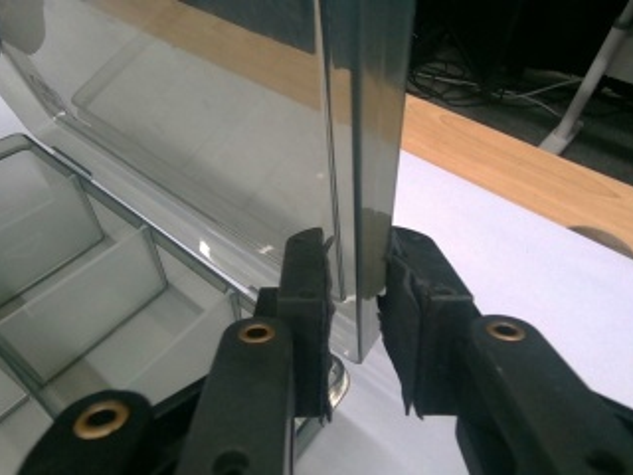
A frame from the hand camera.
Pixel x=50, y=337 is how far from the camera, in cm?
around 15.6 cm

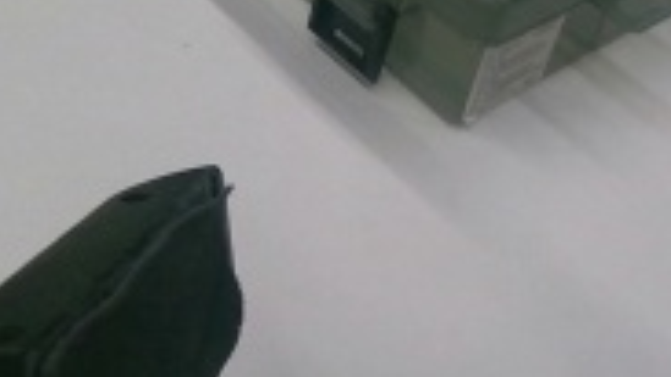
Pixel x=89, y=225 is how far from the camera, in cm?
around 8.5 cm

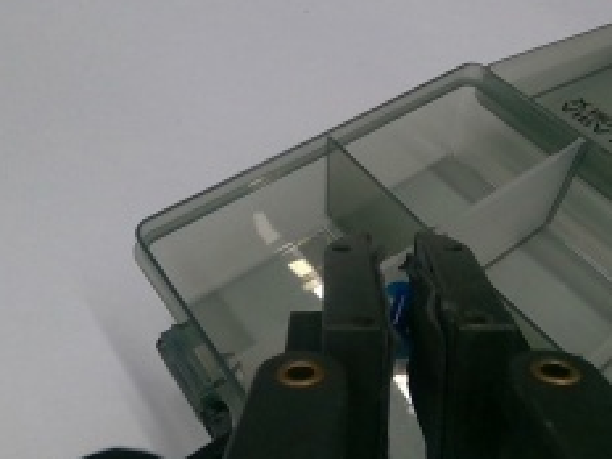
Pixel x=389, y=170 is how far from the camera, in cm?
around 20.7 cm

